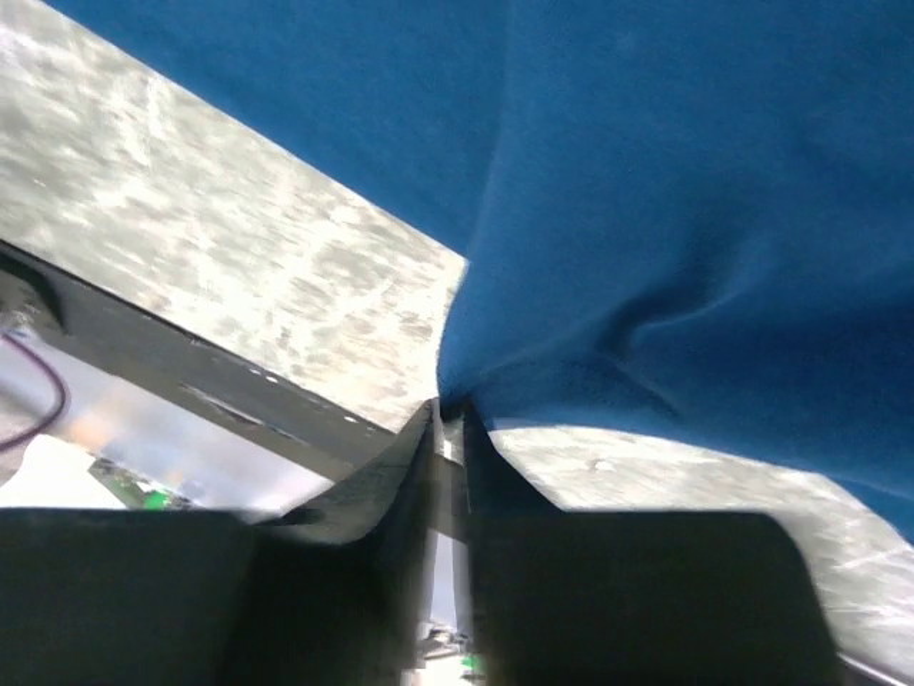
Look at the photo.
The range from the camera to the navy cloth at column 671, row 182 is 13.5 cm.
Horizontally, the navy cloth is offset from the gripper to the right.
